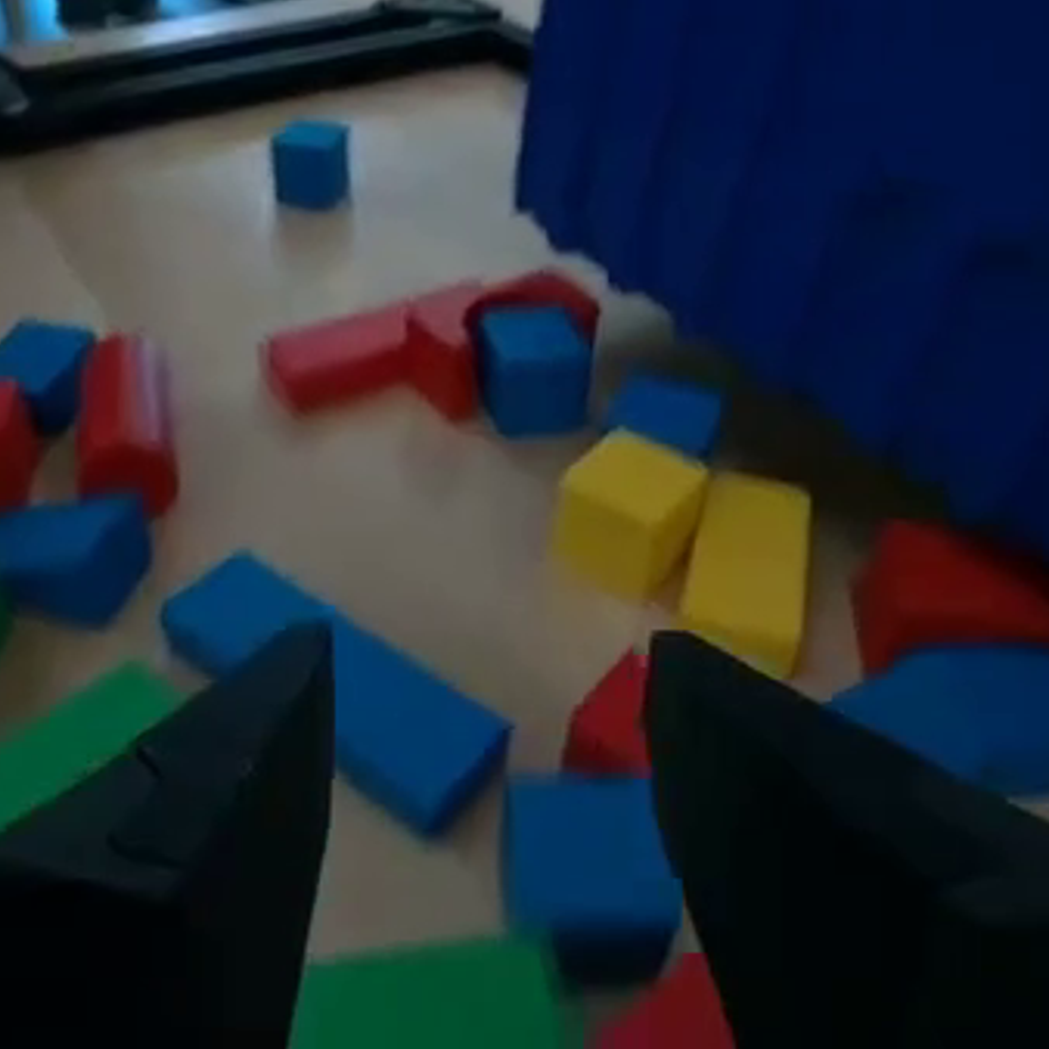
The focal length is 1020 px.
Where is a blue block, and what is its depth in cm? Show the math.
Position in the image: (588, 876)
Edge pixels: (592, 777), (592, 982)
Size in the image = 982 - 777 = 205 px
Physical size ≈ 3.8 cm
Depth = focal length · physical size / size in the image = 1020 · 3.8 / 205 = 18.9 cm
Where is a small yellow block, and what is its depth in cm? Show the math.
Position in the image: (628, 488)
Edge pixels: (595, 581), (653, 444)
Size in the image = √((653 - 595)² + (581 - 444)²) = 149 px
Physical size ≈ 4.1 cm
Depth = focal length · physical size / size in the image = 1020 · 4.1 / 149 = 28.1 cm
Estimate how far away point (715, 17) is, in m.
0.256
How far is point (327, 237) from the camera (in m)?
0.446
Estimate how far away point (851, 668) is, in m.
0.259
